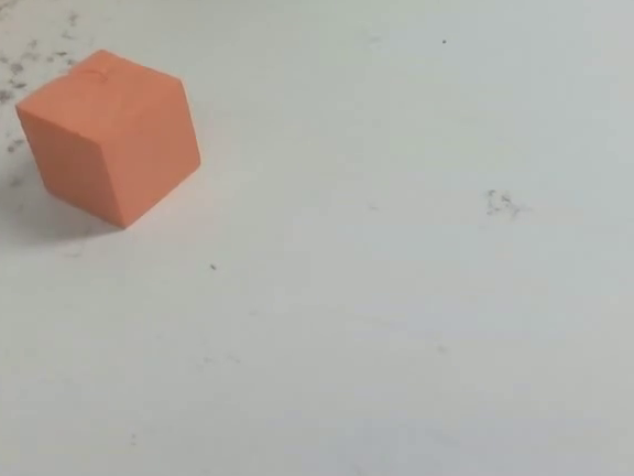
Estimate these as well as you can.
The distance between the lens and the point at [605, 20] is 364 mm.
The scene depth at the point at [102, 165] is 298 mm.
In this image, the depth of the point at [123, 397] is roughly 270 mm.
Measured from the camera, the point at [257, 188] is 320 mm away.
Going straight from the point at [257, 188] to the point at [605, 20] covers 150 mm.
